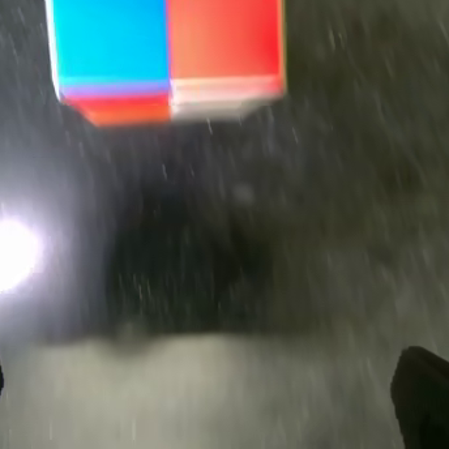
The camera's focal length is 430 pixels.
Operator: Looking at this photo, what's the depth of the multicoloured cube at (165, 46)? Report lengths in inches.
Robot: About 3.5 in.
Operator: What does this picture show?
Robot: It shows a blurry, close view of a colourful cube on a dark grey surface, with a bright glare on the left and dark gripper tips at the edges.
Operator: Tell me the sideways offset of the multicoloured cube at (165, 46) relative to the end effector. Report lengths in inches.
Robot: 0.3 in left.
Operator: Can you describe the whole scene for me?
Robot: A cube with blue, red, orange and whitish patches sits at the top of a dark, streaky grey surface, blurred as if by motion. A bright white glare shines at the left, and a dark shadow lies below the cube. Black shapes, probably the gripper's fingertips, poke in at the lower left and right edges.
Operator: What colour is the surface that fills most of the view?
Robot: It is a dark grey with a slightly brownish tint.
